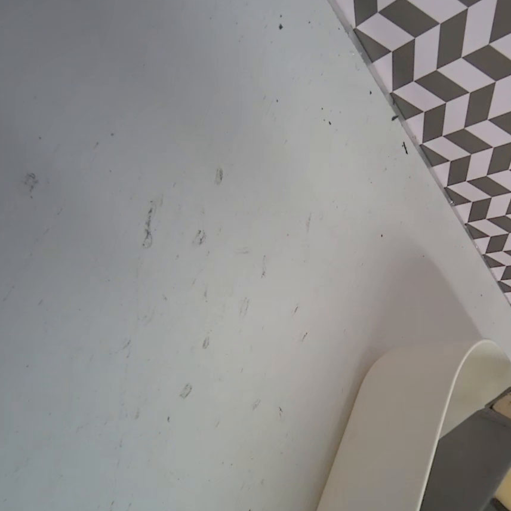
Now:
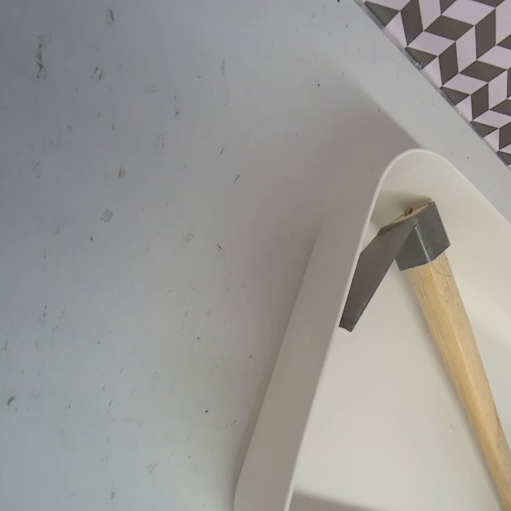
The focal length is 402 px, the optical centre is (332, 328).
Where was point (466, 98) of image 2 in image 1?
[485, 238]
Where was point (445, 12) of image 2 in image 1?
[490, 175]
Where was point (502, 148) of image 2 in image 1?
[503, 280]
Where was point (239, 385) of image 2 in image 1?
out of view
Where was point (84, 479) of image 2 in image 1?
out of view
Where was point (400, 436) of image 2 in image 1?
out of view
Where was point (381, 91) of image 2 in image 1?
[416, 231]
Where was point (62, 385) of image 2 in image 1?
out of view
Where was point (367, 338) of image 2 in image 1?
hidden
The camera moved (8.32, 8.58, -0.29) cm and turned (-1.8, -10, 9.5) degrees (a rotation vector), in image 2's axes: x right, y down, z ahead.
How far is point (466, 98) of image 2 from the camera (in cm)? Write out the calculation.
In image 1: (485, 238)
Lens distortion: small, but non-square pixels can throw off triangulation
Estimated depth ≈ 41.2 cm
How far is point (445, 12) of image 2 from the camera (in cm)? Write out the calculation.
In image 1: (490, 175)
Lens distortion: small, but non-square pixels can throw off triangulation
Estimated depth ≈ 34.3 cm
